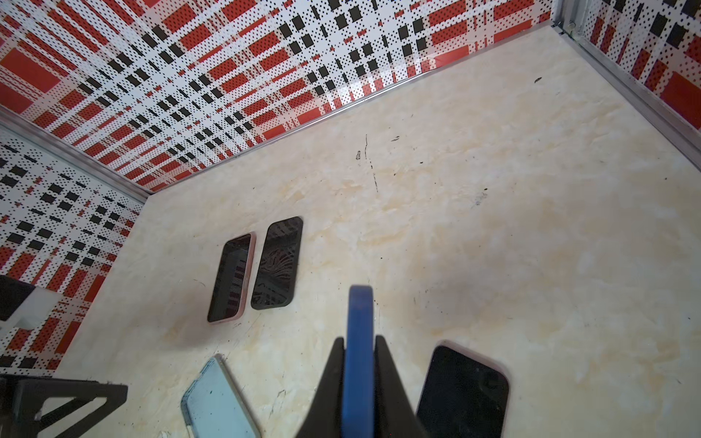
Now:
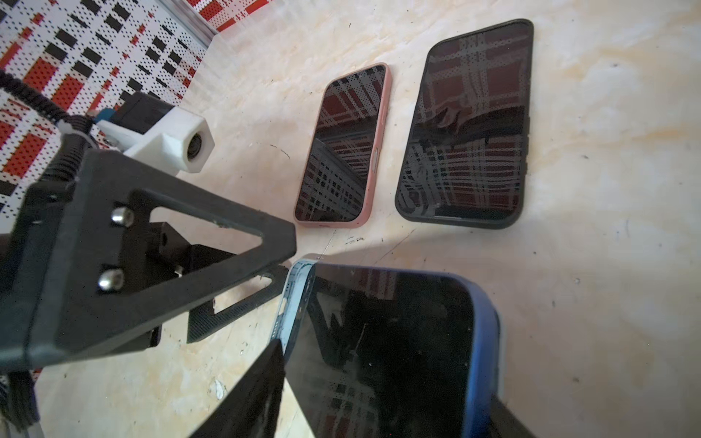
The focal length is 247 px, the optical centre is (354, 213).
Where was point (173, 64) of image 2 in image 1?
[112, 221]
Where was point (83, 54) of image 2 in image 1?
[38, 233]
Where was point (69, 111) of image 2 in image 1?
[20, 280]
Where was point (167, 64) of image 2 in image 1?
[107, 222]
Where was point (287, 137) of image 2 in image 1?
[204, 274]
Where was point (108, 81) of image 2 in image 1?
[57, 248]
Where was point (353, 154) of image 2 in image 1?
[235, 282]
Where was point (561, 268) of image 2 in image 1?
[300, 316]
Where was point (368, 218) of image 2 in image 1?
[242, 312]
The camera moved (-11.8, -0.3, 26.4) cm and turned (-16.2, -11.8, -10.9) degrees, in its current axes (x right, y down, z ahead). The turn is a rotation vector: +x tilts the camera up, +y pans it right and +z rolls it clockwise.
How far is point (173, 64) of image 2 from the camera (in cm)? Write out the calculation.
Same point in image 1: (112, 221)
Lens distortion: small, but non-square pixels can throw off triangulation
Depth by eye ≈ 57.0 cm
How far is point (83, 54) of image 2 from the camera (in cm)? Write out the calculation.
Same point in image 1: (38, 233)
Lens distortion: small, but non-square pixels can throw off triangulation
Depth by eye ≈ 45.2 cm
